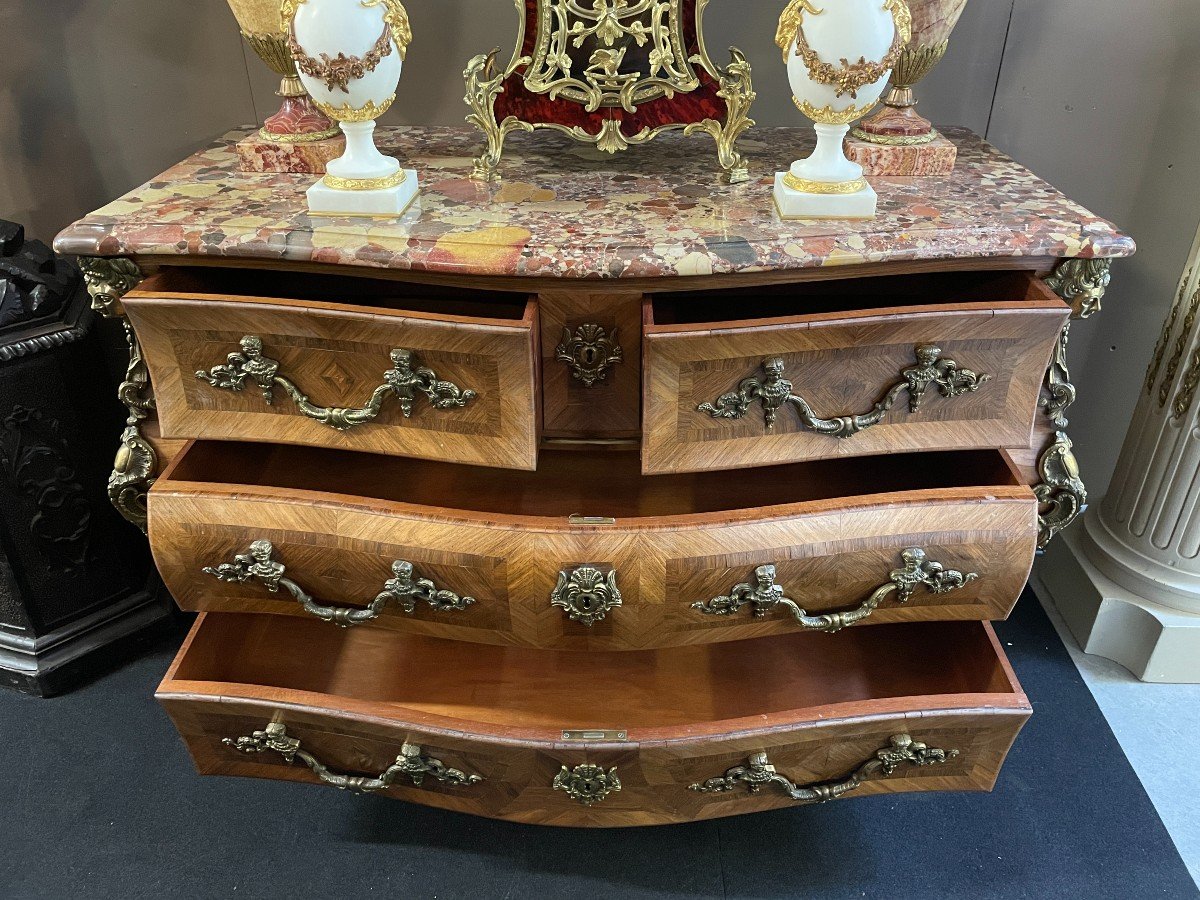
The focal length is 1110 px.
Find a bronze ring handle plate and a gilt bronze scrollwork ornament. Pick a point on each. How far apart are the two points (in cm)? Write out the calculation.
Bronze ring handle plate: at (847, 425), depth ≈ 130.4 cm
Gilt bronze scrollwork ornament: at (1062, 395), depth ≈ 136.8 cm
Difference in the image plane ≈ 28.1 cm
Depth difference = 136.8 - 130.4 = 6.4 cm
Distance = √(difference in the image plane² + depth difference²) = √(28.1² + 6.4²) = 28.8 cm
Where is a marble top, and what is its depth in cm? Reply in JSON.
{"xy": [595, 214], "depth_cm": 135.3}
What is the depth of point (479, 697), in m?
1.551
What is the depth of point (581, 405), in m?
1.349
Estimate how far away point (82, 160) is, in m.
1.905
